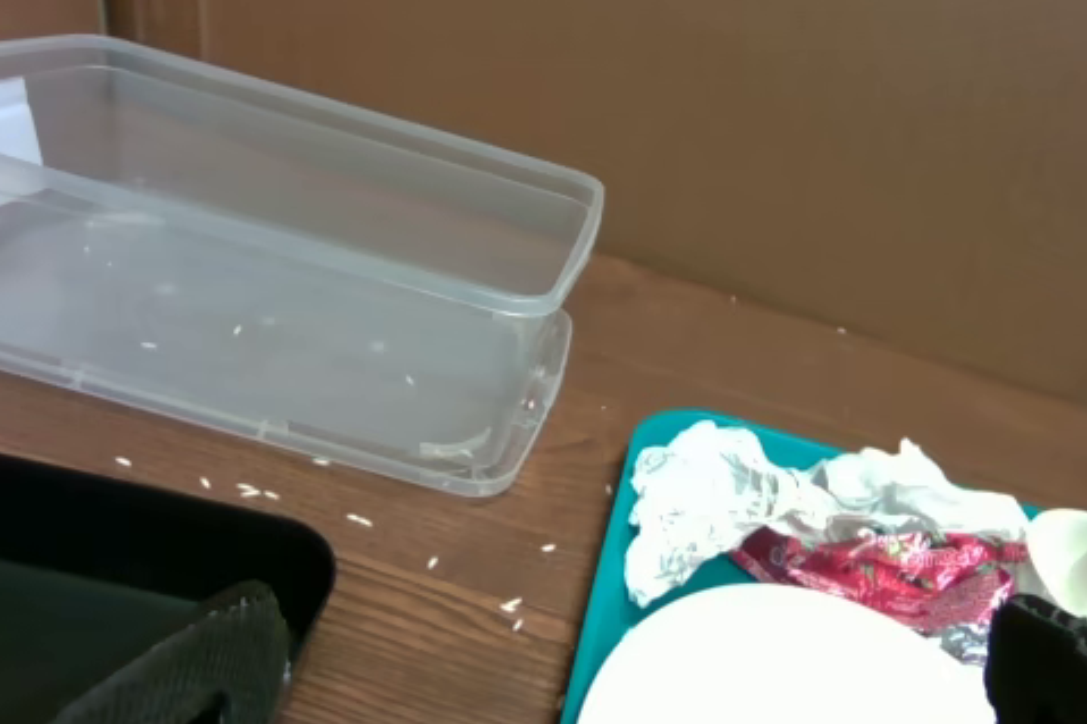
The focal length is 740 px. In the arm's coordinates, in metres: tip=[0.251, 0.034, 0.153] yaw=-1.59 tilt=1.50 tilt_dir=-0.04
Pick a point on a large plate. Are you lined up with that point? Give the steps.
Large plate: pixel (786, 691)
Where the gripper would land, going straight down: below the image
Offset right in the image ~ 0.103 m
Offset up in the image ~ 0.117 m
Image right, in the arm's axes = (cos(yaw), sin(yaw)) = (cos(-1.59), sin(-1.59)) = (-0.019, -1.000)
Image up, in the arm's axes = (-sin(yaw), cos(yaw)) = (1.000, -0.019)
Move = offset right * image right + offset up * image up = 0.103 * (-0.019, -1.000) + 0.117 * (1.000, -0.019) = (0.115, -0.105) m
Goal = tip + move = (0.251, 0.034) + (0.115, -0.105) = (0.366, -0.071) m
Length of the move = sqrt(0.115**2 + (-0.105)**2) = 0.156 m
Lined up (within 0.02 m)? 0.156 >= 0.02, so no
